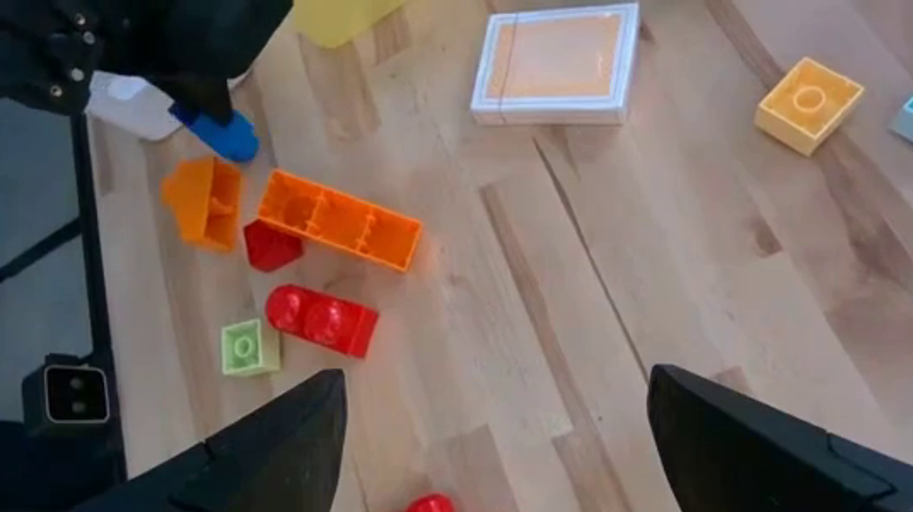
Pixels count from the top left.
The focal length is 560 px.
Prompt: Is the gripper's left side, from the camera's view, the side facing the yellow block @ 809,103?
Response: no

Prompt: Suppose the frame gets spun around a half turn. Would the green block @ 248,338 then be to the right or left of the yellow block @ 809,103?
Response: right

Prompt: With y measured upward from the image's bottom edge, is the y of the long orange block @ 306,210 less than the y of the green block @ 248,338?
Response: no

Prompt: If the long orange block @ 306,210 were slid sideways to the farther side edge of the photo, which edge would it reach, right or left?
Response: right

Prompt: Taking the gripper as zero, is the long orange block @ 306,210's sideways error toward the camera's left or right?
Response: left

